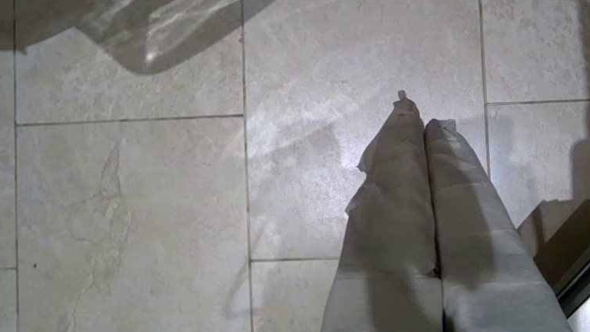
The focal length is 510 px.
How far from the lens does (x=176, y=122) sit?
0.70m

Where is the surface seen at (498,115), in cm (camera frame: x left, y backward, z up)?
(-26.4, -62.1, 6.7)

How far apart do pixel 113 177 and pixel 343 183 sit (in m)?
0.31

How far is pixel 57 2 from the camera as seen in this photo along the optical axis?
73.6cm

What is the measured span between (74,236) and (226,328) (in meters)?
0.24

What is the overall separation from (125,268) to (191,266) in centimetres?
9.0

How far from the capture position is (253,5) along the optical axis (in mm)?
683

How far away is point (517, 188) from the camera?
616 millimetres

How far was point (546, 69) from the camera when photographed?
609 mm

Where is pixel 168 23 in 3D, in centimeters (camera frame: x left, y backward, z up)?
(16.7, -70.6, 19.3)

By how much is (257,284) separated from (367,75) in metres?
0.31

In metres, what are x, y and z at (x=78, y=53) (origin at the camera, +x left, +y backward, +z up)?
(0.290, -0.730, 0.154)

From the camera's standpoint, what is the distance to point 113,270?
0.72 meters

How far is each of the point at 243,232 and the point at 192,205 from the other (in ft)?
0.25

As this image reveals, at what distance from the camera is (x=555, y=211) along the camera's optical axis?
60.6 cm

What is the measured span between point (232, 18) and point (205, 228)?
0.930 feet

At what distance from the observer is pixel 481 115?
625 mm

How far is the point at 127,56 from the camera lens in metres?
0.72
